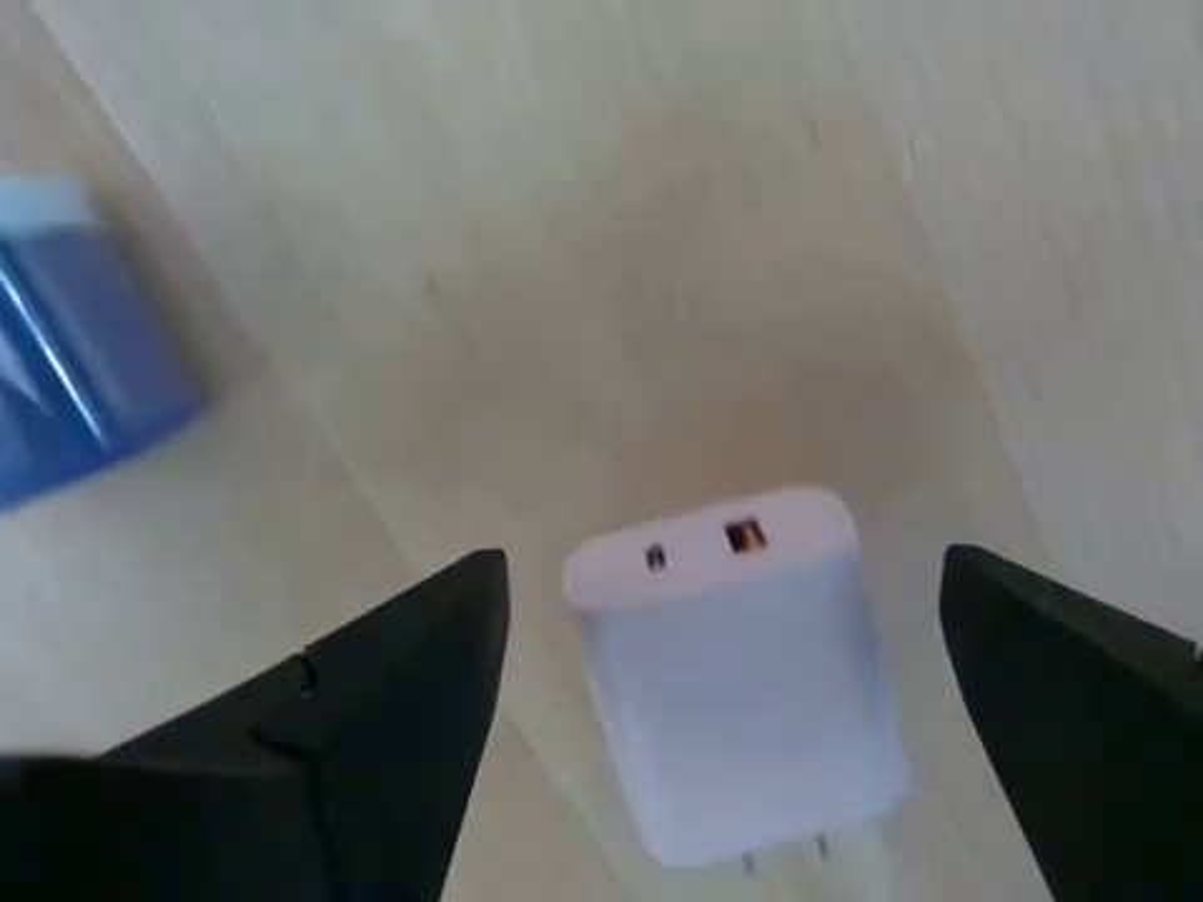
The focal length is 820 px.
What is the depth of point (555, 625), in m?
0.133
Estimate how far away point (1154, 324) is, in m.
0.127
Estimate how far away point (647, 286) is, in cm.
12.0
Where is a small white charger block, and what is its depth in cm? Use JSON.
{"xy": [735, 665], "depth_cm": 10.8}
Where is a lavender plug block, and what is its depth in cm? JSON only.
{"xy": [11, 352], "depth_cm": 9.1}
